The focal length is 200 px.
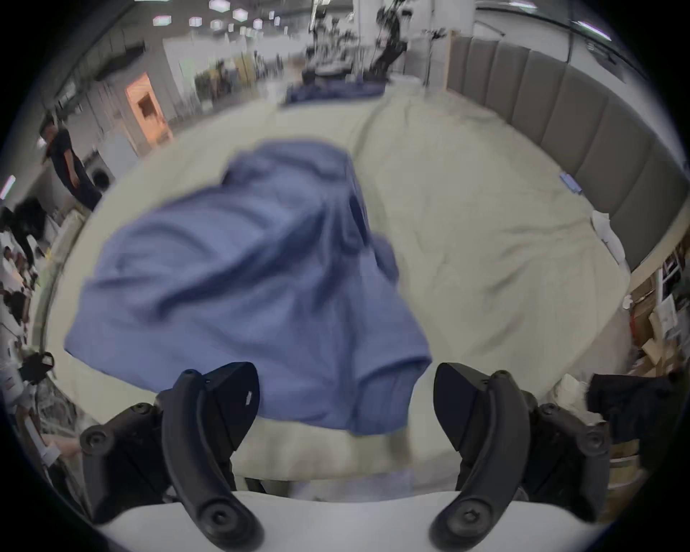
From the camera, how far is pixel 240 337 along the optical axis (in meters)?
0.154

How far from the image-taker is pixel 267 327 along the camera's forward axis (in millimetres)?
156

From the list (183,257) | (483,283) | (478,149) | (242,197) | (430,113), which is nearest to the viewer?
(483,283)

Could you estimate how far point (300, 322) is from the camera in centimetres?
16.0

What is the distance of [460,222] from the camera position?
0.693 feet

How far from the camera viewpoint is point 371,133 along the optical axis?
332mm

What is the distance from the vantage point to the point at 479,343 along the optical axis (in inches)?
5.72

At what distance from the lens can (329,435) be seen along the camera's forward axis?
0.120 m

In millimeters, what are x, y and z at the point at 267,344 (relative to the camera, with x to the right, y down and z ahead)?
(-62, 55, 152)

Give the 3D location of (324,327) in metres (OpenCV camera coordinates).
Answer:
(-0.016, 0.041, 0.161)

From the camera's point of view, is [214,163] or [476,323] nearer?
[476,323]

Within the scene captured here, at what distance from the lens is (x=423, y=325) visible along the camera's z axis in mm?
158

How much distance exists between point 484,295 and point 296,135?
427mm

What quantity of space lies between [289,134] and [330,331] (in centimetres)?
40.8

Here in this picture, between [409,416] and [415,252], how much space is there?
0.485 ft

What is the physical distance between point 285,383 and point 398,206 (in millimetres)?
216

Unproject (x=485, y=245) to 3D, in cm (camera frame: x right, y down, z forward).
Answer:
(15.9, -3.5, 19.4)

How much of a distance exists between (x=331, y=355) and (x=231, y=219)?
200 mm

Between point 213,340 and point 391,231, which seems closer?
point 213,340

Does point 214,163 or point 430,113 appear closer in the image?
point 214,163

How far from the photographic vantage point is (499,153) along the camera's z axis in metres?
0.311

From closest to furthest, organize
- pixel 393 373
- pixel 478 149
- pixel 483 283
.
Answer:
pixel 393 373 → pixel 483 283 → pixel 478 149

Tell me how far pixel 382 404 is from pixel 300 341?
7.9 centimetres
